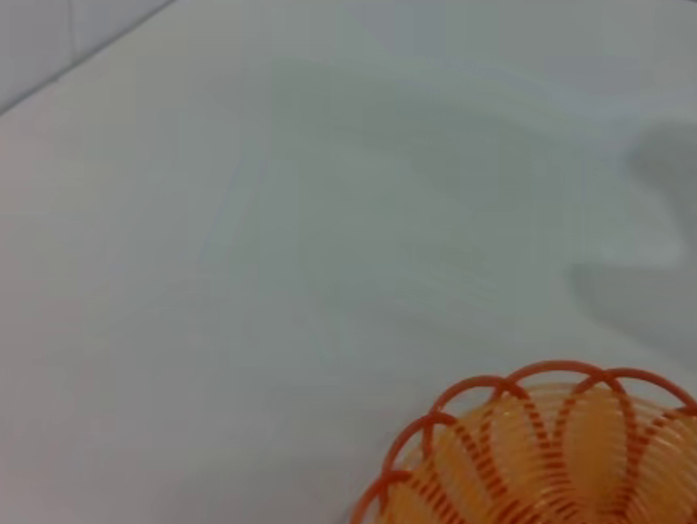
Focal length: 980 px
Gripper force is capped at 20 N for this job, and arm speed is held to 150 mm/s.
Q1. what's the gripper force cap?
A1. 20 N

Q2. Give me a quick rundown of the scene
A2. An orange basket with a redder looped rim sits in the bottom right, cut off by the frame. Most of the rest is a plain pale grey surface with soft shadows on the right. A dark line crosses the top left corner, with another pale area beyond it.

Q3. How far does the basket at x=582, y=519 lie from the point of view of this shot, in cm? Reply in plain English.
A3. Depth: 34.2 centimetres.

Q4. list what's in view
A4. An orange basket, a pale grey surface with shadows on it, and a pale area past a dark line at the top left.

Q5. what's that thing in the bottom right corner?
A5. An orange woven-look basket with a looped rim

